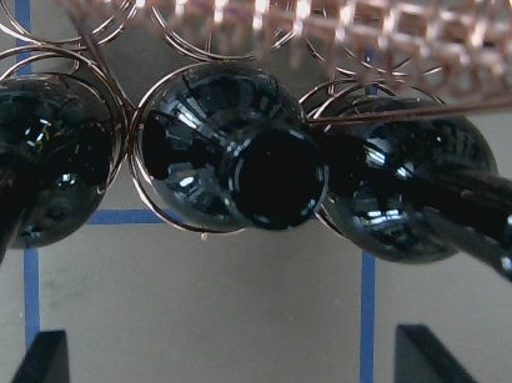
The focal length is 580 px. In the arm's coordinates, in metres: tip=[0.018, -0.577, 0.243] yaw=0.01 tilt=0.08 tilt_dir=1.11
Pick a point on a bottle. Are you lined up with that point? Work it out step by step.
Bottle: at (227, 155)
Spot straight below the gripper: (190, 208)
Error right in the picture: about 0.000 m
Error up in the picture: about 0.053 m
Picture right, in the arm's axes = (cos(yaw), sin(yaw)) = (cos(0.01), sin(0.01)) = (1.000, 0.010)
Picture up, in the arm's axes = (-sin(yaw), cos(yaw)) = (-0.010, 1.000)
Move = error right * picture right + error up * picture up = 0.000 * (1.000, 0.010) + 0.053 * (-0.010, 1.000) = (-0.001, 0.053) m
Goal = tip + move = (0.018, -0.577) + (-0.001, 0.053) = (0.017, -0.524) m
Length of the move = sqrt((-0.001)^2 + 0.053^2) = 0.053 m
Lined up (within 0.02 m)? 0.053 >= 0.02, so no
